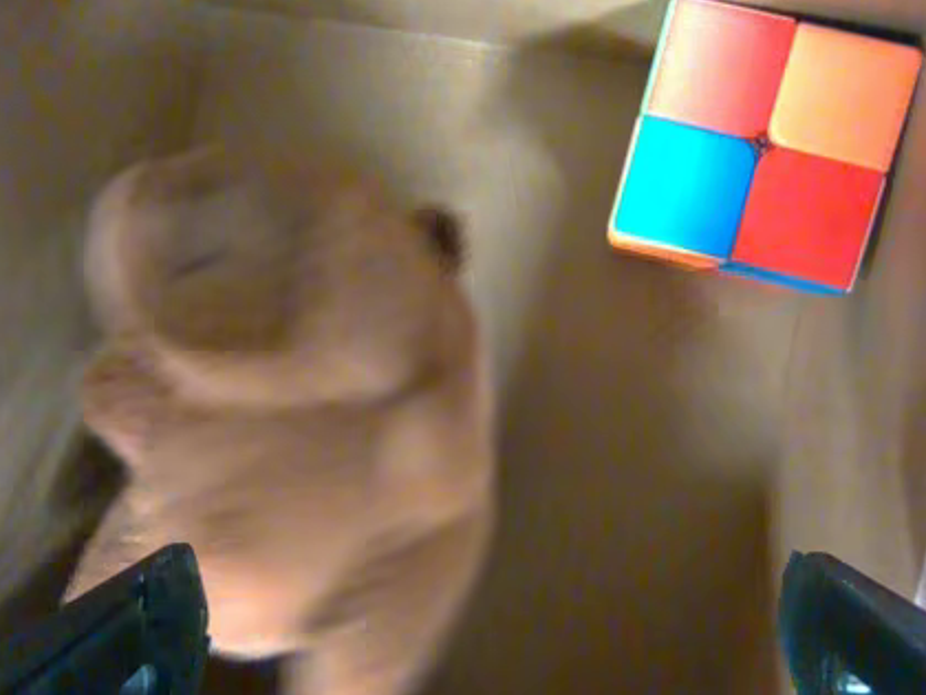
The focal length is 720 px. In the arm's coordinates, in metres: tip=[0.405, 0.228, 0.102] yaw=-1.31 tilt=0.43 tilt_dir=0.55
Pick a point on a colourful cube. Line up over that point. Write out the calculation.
Colourful cube: at (766, 142)
Going straight down, the gripper lands at: (552, 439)
Offset right in the picture: about 0.046 m
Offset up in the picture: about 0.071 m
Picture right, in the arm's axes = (cos(yaw), sin(yaw)) = (cos(-1.31), sin(-1.31)) = (0.258, -0.966)
Picture up, in the arm's axes = (-sin(yaw), cos(yaw)) = (0.966, 0.258)
Move = offset right * picture right + offset up * picture up = 0.046 * (0.258, -0.966) + 0.071 * (0.966, 0.258) = (0.080, -0.026) m
New position = tip + move = (0.405, 0.228) + (0.080, -0.026) = (0.485, 0.202) m
Distance to move = sqrt(0.080^2 + (-0.026)^2) = 0.084 m
Lined up before moving (within 0.02 m)? 0.084 >= 0.02, so no
